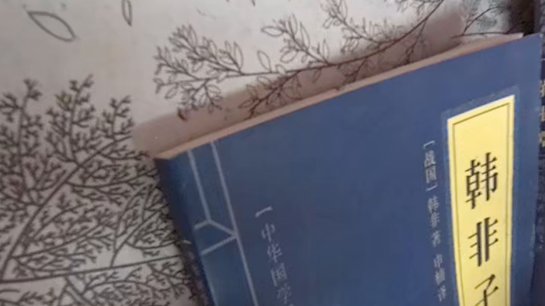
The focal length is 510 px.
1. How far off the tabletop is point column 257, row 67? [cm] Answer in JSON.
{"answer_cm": 0.0}
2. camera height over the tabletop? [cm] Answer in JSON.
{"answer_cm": 10.8}
